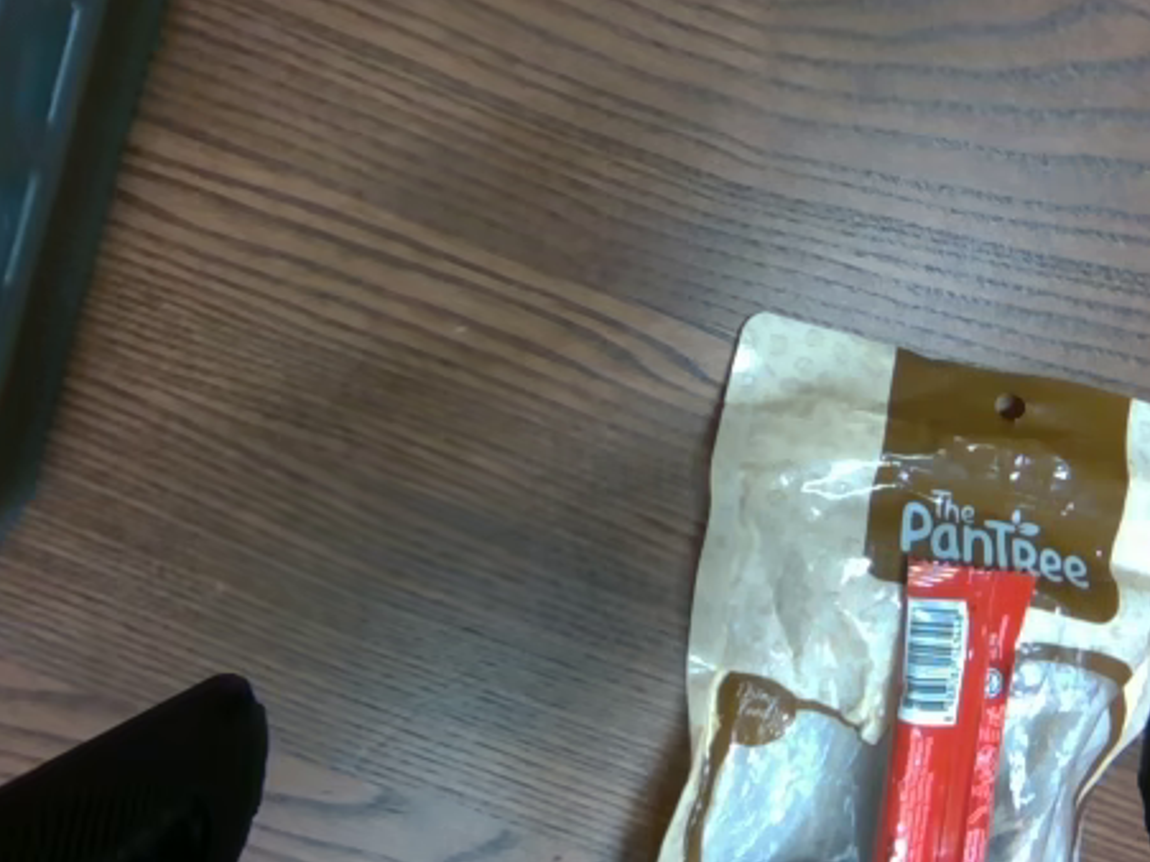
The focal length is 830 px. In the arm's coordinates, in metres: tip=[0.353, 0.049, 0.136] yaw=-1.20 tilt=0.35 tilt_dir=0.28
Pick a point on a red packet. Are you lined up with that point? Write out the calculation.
Red packet: at (962, 603)
Where the gripper would land: (670, 492)
Error right in the image ≈ 0.076 m
Error up in the image ≈ -0.023 m
Image right, in the arm's axes = (cos(yaw), sin(yaw)) = (cos(-1.20), sin(-1.20)) = (0.362, -0.932)
Image up, in the arm's axes = (-sin(yaw), cos(yaw)) = (0.932, 0.362)
Move = error right × image right + error up × image up = 0.076 × (0.362, -0.932) + (-0.023) × (0.932, 0.362) = (0.006, -0.079) m
New position = tip + move = (0.353, 0.049) + (0.006, -0.079) = (0.359, -0.030) m
Length of the move = √(0.006² + (-0.079)²) = 0.079 m
Lined up (within 0.02 m)? 0.079 ≥ 0.02, so no
